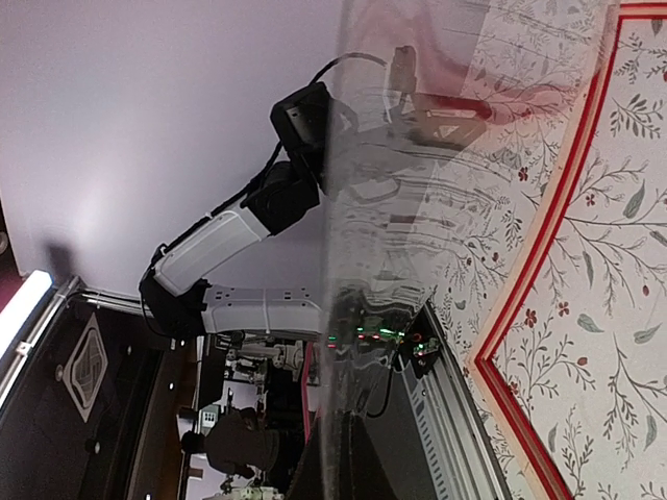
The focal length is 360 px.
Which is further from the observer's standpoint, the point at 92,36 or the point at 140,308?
the point at 140,308

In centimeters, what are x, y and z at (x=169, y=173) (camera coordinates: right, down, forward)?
(-31.5, -14.1, 61.3)

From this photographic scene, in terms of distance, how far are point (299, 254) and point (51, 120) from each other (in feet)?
1.960

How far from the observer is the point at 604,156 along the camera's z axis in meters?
0.248

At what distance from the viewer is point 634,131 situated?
0.704ft

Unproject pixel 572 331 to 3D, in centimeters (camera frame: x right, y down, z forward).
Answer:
(21.2, 7.5, 26.3)

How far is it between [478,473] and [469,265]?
0.880 ft

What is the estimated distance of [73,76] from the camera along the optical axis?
1.589 ft

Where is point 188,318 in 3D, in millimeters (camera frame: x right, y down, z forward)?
(-211, 100, 473)

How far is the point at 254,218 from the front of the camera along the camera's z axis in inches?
16.19

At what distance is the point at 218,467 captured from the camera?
2309 mm

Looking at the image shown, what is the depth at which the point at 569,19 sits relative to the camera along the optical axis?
28.1 centimetres

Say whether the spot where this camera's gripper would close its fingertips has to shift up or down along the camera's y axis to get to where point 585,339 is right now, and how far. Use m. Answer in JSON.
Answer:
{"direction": "down", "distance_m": 0.026}

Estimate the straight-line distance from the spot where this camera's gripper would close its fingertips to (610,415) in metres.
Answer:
0.253

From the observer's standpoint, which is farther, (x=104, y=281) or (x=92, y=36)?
(x=104, y=281)

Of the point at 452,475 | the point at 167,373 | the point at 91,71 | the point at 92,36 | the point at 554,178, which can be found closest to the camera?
the point at 554,178

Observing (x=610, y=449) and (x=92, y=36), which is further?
(x=92, y=36)

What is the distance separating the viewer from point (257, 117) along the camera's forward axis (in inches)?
22.84

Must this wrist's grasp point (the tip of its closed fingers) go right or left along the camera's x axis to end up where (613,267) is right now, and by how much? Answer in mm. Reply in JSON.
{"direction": "right", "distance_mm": 228}

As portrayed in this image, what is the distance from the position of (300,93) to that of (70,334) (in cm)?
382.6

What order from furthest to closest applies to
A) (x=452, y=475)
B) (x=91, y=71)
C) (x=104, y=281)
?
(x=104, y=281) > (x=91, y=71) > (x=452, y=475)

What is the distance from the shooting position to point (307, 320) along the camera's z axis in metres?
0.510

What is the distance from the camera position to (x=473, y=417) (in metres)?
0.374

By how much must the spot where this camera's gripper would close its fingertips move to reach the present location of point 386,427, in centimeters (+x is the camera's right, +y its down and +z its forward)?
(9.2, 28.1, 50.6)

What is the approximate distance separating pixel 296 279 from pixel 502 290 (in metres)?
0.473

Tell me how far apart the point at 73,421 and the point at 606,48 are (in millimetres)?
4582

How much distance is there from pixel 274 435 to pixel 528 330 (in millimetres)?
2805
